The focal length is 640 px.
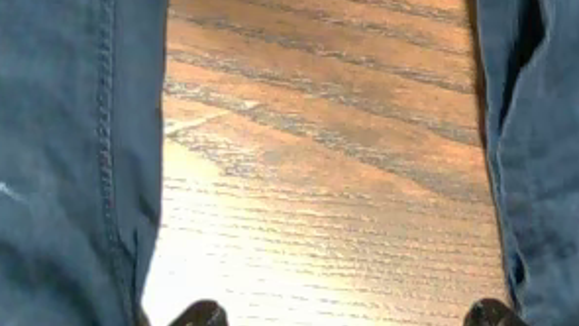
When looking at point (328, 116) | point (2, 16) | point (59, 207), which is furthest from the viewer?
point (328, 116)

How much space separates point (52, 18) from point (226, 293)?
4.03 inches

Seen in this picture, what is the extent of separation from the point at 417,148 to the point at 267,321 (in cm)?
7.7

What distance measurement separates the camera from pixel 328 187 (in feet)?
0.702

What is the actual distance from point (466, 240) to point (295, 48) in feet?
0.297

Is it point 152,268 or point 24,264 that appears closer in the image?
point 24,264

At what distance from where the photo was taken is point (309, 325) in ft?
0.735

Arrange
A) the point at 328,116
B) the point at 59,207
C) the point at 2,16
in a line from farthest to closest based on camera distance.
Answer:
the point at 328,116 > the point at 59,207 > the point at 2,16

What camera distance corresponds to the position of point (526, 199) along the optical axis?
0.703ft

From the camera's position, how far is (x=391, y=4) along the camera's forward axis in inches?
8.01

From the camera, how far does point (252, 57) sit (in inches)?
7.98

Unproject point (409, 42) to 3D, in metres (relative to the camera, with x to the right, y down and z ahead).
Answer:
(0.040, -0.040, 0.206)

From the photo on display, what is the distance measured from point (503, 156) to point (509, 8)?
0.049 m

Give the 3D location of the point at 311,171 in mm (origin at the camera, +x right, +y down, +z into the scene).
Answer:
(8, 3, 212)

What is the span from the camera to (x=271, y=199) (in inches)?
8.38

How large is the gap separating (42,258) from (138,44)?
66 millimetres

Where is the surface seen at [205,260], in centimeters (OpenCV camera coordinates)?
(-2.7, 3.1, 21.5)

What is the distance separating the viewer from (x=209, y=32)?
0.655 ft

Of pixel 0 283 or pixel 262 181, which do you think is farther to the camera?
pixel 262 181

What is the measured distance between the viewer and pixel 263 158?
21.0 cm

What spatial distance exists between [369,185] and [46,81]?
0.105 m

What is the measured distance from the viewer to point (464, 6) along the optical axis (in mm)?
206

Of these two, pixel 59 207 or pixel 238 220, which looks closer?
pixel 59 207
